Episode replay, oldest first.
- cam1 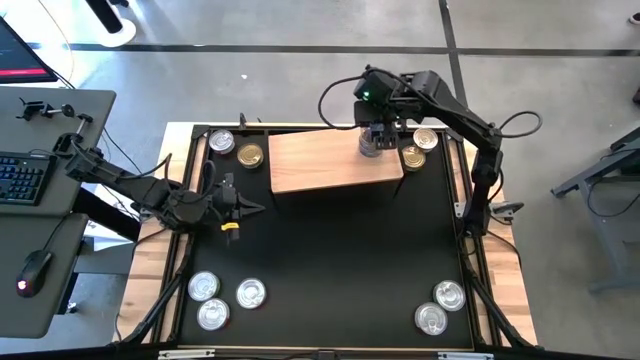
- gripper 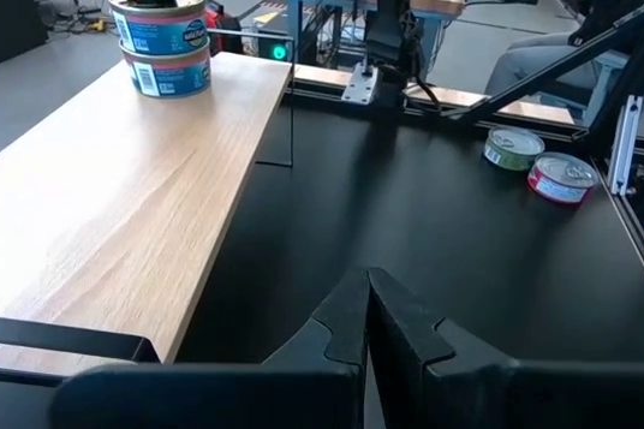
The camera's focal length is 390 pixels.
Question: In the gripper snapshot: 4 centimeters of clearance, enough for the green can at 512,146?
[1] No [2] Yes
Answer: [1]

